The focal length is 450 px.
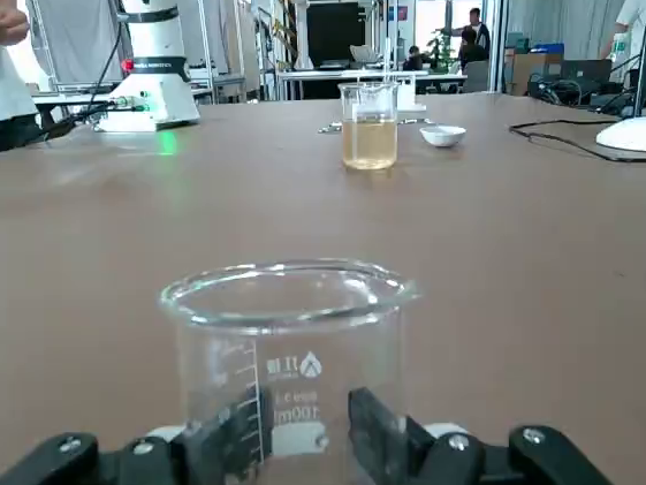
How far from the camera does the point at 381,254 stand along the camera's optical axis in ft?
1.02

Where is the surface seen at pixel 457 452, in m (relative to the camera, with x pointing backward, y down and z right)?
(-0.099, 0.047, 0.030)

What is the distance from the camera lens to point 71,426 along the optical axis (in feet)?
0.57

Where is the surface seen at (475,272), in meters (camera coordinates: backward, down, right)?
(-0.277, 0.019, 0.096)

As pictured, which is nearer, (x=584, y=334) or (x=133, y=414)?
(x=133, y=414)

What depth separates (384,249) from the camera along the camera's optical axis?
0.32m

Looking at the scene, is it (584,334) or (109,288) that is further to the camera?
(109,288)

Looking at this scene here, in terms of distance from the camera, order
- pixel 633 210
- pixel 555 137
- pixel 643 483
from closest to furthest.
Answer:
pixel 643 483 < pixel 633 210 < pixel 555 137

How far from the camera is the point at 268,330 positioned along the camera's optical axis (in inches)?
3.70

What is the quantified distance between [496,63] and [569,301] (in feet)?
5.20

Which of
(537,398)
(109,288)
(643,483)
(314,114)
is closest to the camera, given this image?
(643,483)

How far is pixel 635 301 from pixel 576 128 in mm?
677

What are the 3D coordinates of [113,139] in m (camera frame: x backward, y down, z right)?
(-0.888, -0.202, -0.413)

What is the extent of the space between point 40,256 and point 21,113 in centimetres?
86.6

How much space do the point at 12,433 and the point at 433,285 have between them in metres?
0.21

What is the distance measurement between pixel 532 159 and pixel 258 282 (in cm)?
53.6

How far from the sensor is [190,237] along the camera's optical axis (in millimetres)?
358

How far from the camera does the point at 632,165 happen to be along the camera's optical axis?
0.52 m

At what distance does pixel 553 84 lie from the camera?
4.166 ft

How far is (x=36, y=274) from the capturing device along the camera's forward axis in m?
0.30

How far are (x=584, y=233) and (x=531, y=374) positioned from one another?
190mm

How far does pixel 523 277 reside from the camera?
0.877 feet

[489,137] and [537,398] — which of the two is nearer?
[537,398]
